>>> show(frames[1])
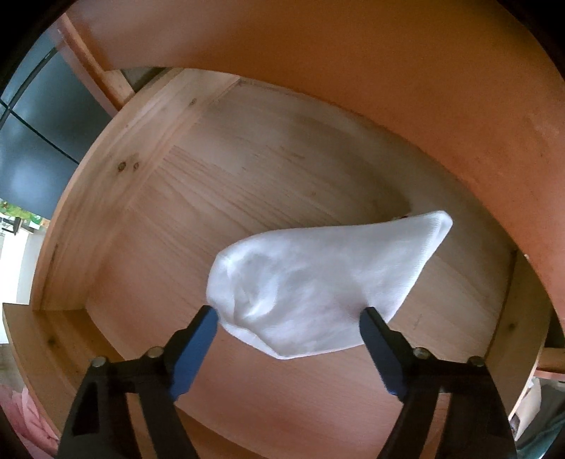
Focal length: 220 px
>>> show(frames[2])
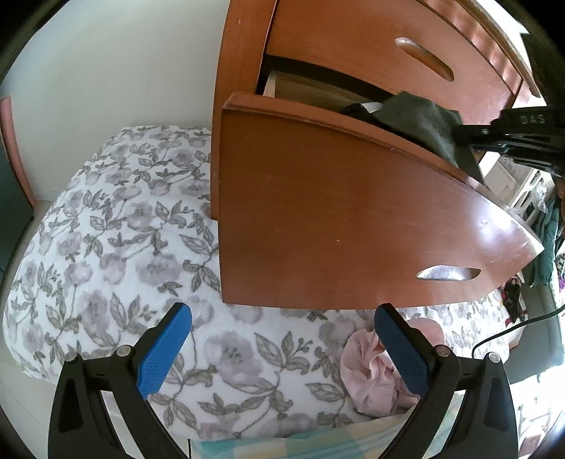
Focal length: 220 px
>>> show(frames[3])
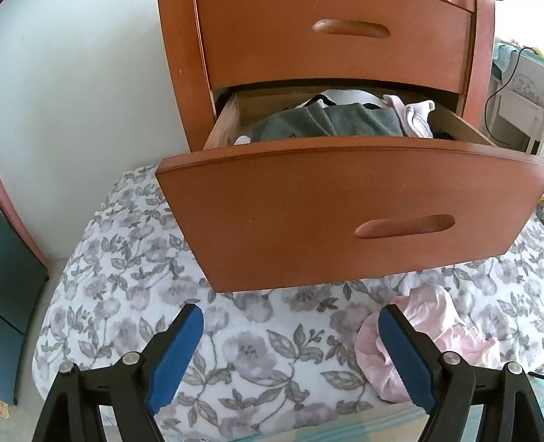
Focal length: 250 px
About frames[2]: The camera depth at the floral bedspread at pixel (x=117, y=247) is 0.29m.
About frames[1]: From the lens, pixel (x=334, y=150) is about 0.16m away.
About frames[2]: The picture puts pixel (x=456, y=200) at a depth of 0.08m.
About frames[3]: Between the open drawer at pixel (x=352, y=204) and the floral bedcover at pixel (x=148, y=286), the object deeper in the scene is the floral bedcover.
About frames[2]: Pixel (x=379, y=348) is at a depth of 0.25m.
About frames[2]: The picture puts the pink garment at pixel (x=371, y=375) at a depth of 0.24m.
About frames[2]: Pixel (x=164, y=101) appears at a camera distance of 0.49m.
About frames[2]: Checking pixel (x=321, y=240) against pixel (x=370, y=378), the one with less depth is pixel (x=321, y=240).
